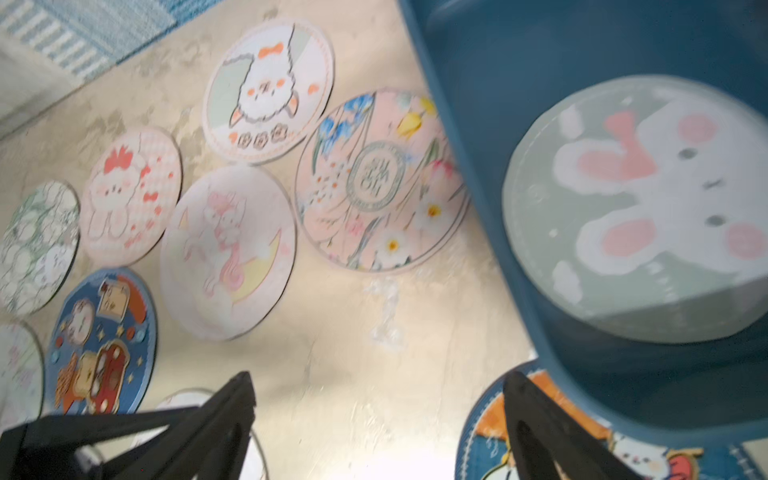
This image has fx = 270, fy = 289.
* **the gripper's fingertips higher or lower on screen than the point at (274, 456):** higher
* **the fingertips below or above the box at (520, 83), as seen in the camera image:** below
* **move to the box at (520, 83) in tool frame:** right: 12 centimetres, up: 9 centimetres, forward: 20 centimetres
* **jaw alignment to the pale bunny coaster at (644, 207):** right: 19 centimetres, up: 2 centimetres
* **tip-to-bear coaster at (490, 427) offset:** right: 8 centimetres, down: 12 centimetres, forward: 6 centimetres
